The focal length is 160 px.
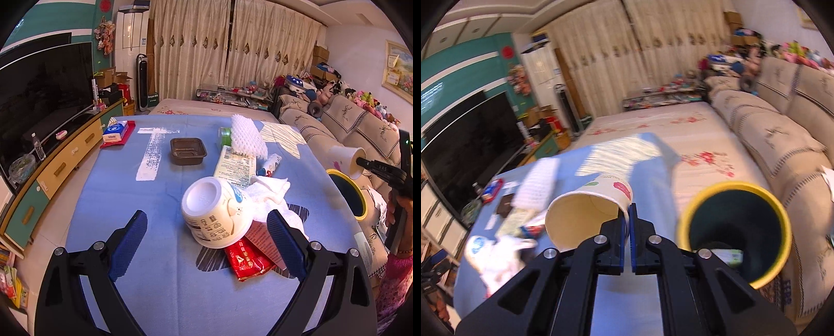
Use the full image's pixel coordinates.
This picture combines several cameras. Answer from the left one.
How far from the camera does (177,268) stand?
174 millimetres

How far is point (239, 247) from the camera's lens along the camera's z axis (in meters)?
0.194

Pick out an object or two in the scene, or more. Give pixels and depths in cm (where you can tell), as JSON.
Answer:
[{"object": "sofa", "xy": [349, 124]}, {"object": "green cup", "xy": [224, 134], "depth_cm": 34.9}, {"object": "dark plastic tray", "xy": [188, 151], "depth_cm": 35.4}, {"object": "small tube", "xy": [270, 164], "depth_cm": 31.0}, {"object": "TV cabinet", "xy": [51, 168]}, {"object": "red wrapper", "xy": [248, 261], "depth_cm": 18.0}]

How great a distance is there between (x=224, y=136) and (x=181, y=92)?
2645mm

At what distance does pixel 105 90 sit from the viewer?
4.869ft

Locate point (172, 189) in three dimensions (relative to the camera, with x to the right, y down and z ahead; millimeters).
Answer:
(-58, 35, 273)

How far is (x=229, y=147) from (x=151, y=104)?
97.84 inches

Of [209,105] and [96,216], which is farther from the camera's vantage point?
[209,105]

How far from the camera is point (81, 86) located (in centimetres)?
120.4

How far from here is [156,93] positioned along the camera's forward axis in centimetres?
250.7

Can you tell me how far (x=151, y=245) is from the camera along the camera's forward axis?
193mm

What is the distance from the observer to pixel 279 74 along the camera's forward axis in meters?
2.264

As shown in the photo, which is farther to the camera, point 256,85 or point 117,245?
point 256,85

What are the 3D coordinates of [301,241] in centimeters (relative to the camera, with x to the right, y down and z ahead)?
(5.1, 3.8, 6.7)

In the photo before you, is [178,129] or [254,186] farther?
[178,129]

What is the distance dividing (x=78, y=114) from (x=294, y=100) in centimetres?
276.6

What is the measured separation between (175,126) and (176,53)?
2.560 m

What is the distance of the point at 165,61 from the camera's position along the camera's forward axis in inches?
88.34
